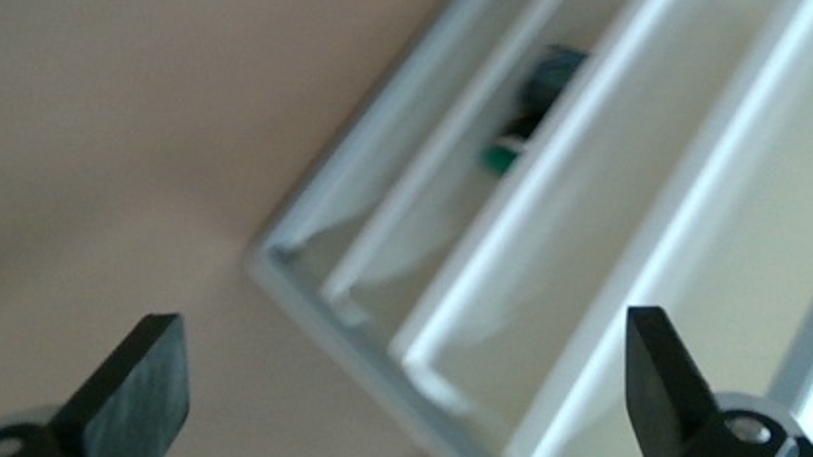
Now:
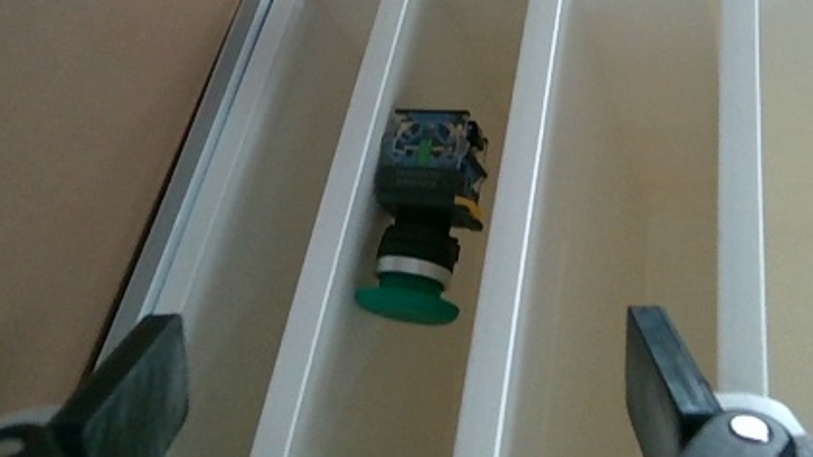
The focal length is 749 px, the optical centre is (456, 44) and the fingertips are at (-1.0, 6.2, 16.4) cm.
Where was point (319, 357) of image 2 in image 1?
[420, 185]
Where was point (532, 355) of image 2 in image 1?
[529, 225]
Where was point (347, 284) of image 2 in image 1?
[470, 145]
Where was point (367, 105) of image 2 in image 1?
[509, 41]
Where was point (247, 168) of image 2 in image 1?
[446, 60]
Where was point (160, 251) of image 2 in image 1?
[380, 91]
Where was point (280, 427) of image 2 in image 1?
[378, 224]
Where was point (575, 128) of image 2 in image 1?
[651, 92]
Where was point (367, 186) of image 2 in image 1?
[503, 88]
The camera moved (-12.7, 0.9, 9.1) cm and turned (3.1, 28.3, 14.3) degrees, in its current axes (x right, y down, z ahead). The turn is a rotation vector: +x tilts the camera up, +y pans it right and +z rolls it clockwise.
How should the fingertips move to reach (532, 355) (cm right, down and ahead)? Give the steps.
Same point in image 1: (529, 225)
Lens distortion: small
With the camera's turn undone = (529, 225) rotated by (-3.1, -28.3, -14.3) degrees = (199, 305)
Shift in x = 199 - 532 = -333 px
Pixels from centre = 199 - 456 = -257 px
Depth = (focal length * move right - pixels from centre * move ahead) / shift = (749 * (-12.7) - (-257) * 9.1) / (-333) = (-9512.3 - (-2338.7)) / (-333) = -7173.6 / (-333) = 21.5 cm
Right of the camera = (x - centre x) * depth / focal length = (532 - 456) * 21.5 / 749 = 2.2 cm
Down from the camera = (y - centre y) * depth / focal length = (355 - 44) * 21.5 / 749 = 8.9 cm
Offset = (right, down, depth) - fingertips = (2.2, 8.9, 21.5) - (-1.0, 6.2, 16.4) = (3.2, 2.7, 5.1) cm
Between the fingers? no
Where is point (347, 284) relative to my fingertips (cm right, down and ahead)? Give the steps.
Same point in image 1: (470, 145)
Lens distortion: small
With the camera's turn undone = (470, 145) rotated by (-3.1, -28.3, -14.3) degrees = (109, 244)
Shift in x = 109 - 347 = -238 px
Pixels from centre = 109 - 456 = -347 px
Depth = (focal length * move right - pixels from centre * move ahead) / shift = (749 * (-12.7) - (-347) * 9.1) / (-238) = (-9512.3 - (-3157.7)) / (-238) = -6354.6 / (-238) = 26.7 cm
Right of the camera = (x - centre x) * depth / focal length = (347 - 456) * 26.7 / 749 = -3.9 cm
Down from the camera = (y - centre y) * depth / focal length = (284 - 44) * 26.7 / 749 = 8.6 cm
Offset = (right, down, depth) - fingertips = (-3.9, 8.6, 26.7) - (-1.0, 6.2, 16.4) = (-2.9, 2.4, 10.3) cm
Between the fingers? no
